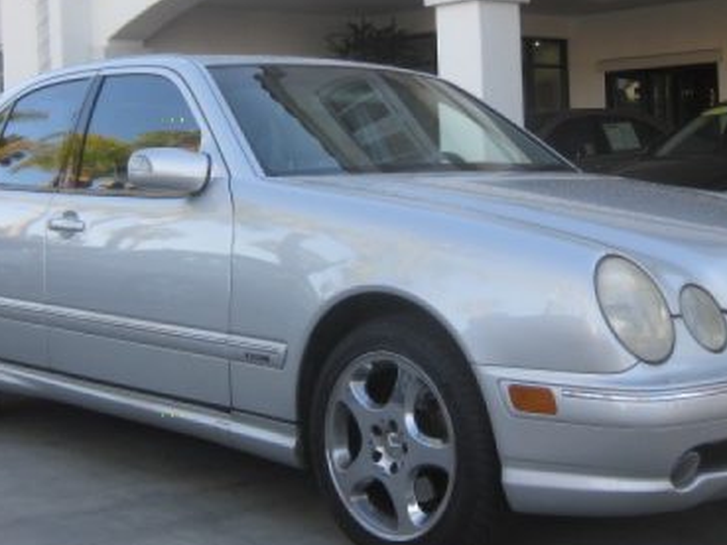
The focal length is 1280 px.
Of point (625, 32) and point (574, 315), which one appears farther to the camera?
point (625, 32)

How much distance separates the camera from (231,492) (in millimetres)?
4869

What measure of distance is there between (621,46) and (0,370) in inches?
558

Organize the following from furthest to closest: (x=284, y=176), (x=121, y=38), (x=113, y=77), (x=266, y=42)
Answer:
(x=266, y=42), (x=121, y=38), (x=113, y=77), (x=284, y=176)

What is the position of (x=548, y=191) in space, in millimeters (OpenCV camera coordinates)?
(621, -270, 4277)

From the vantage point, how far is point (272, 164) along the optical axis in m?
4.48

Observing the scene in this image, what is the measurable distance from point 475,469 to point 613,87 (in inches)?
622

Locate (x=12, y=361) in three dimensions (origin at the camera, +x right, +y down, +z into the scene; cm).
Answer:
(-147, 37, 546)

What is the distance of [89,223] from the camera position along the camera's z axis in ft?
16.2

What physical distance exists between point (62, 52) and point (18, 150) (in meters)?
9.38

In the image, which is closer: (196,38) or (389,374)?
(389,374)

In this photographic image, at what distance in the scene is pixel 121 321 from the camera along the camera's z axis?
15.5 feet

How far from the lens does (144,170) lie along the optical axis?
14.4 ft

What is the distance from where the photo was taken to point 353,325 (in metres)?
4.01

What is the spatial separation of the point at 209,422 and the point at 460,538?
1122 mm

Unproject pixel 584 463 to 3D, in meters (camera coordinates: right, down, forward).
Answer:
(0.59, 0.51, 3.46)

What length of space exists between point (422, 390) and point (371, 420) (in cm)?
21

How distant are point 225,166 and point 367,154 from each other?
0.53m

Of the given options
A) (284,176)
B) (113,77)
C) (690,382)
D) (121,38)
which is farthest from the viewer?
(121,38)

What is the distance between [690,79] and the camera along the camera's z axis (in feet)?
58.8

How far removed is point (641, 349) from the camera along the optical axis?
11.2 feet

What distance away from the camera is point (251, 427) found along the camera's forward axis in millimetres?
4311

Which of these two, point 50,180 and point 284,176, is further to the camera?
point 50,180
